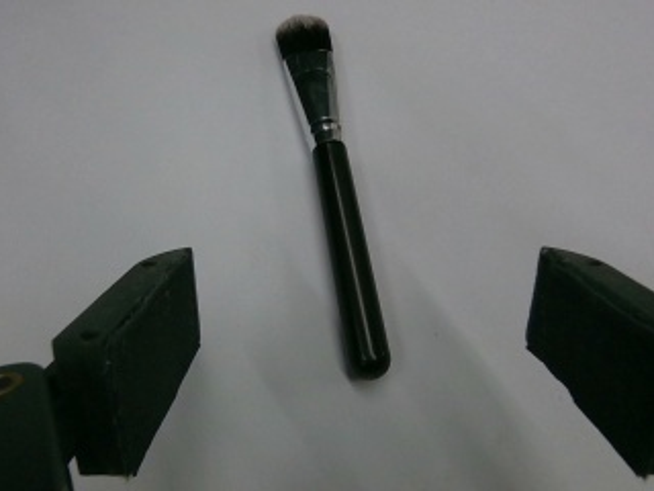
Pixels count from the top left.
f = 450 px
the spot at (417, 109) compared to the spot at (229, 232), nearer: the spot at (229, 232)
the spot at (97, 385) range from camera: 6.0cm
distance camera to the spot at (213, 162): 15.0cm
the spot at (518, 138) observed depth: 16.8cm
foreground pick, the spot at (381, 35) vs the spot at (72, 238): the spot at (72, 238)
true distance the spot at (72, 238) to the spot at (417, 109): 12.8cm
